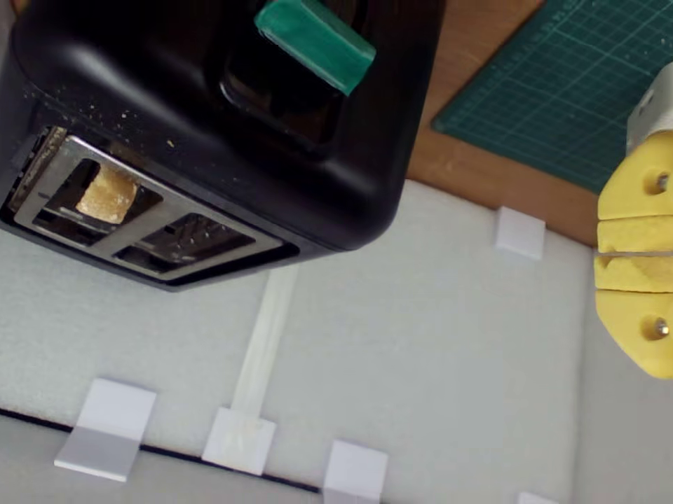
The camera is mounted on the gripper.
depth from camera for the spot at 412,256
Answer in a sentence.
The estimated depth of the spot at 412,256 from the camera is 73.4 cm.
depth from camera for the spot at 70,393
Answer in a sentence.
The estimated depth of the spot at 70,393 from the camera is 54.3 cm.
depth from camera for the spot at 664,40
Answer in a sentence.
The estimated depth of the spot at 664,40 from the camera is 47.0 cm.
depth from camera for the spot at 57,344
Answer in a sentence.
The estimated depth of the spot at 57,344 from the camera is 55.0 cm.
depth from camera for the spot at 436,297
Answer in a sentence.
The estimated depth of the spot at 436,297 from the camera is 72.6 cm.
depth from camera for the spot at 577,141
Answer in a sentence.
The estimated depth of the spot at 577,141 from the camera is 61.7 cm.
